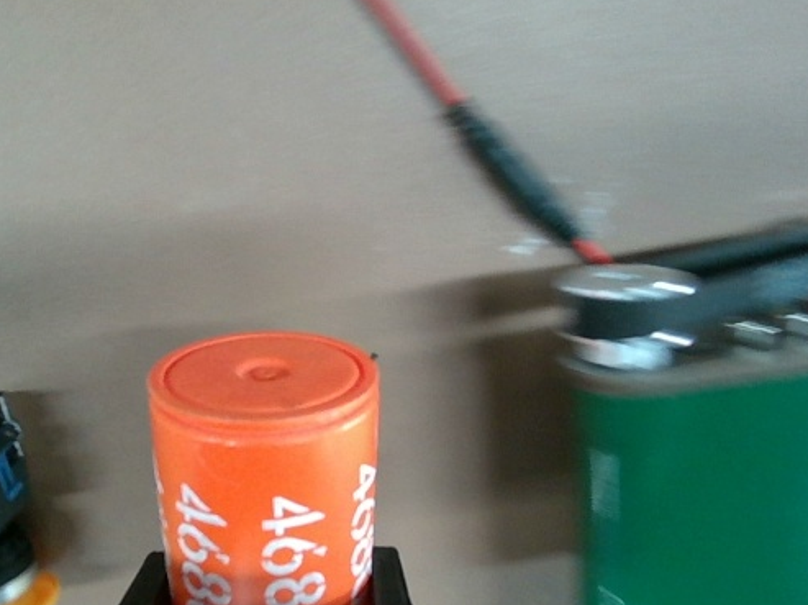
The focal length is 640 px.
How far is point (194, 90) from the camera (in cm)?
19.1
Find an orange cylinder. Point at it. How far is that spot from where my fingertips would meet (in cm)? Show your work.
Where the fingertips would meet: pixel (273, 583), depth ≈ 16.4 cm
Orange cylinder: pixel (263, 417), depth ≈ 11.1 cm
Forward = object depth - fingertip depth = 11.1 - 16.4 = -5.3 cm
Right of the fingertips ≈ 0.2 cm
Down from the fingertips ≈ -4.9 cm
Total distance = √(forward² + right² + down²) = √((-5.3)² + 0.2² + (-4.9)²) = 7.2 cm
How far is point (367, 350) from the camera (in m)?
0.220
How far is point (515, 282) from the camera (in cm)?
21.6
